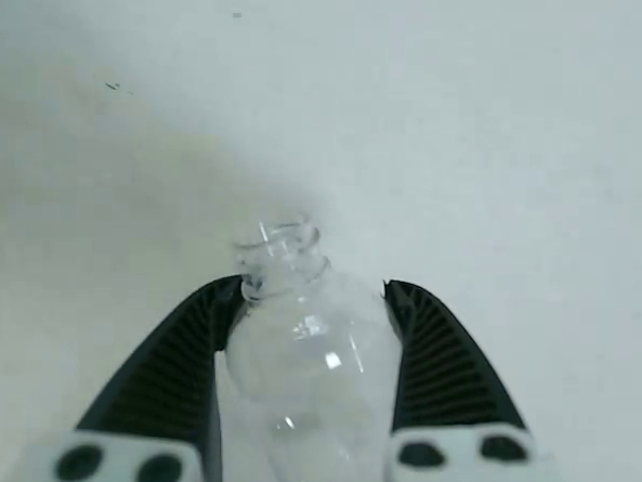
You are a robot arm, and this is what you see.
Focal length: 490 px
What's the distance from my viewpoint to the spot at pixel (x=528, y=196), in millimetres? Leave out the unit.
163
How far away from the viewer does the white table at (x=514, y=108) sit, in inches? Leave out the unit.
6.1
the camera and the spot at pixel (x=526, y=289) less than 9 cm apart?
no
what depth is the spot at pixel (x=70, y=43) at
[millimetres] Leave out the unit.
143
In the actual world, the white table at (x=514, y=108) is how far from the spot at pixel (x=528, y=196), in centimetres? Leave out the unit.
3.0
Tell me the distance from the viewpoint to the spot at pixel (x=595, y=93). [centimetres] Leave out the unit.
15.4
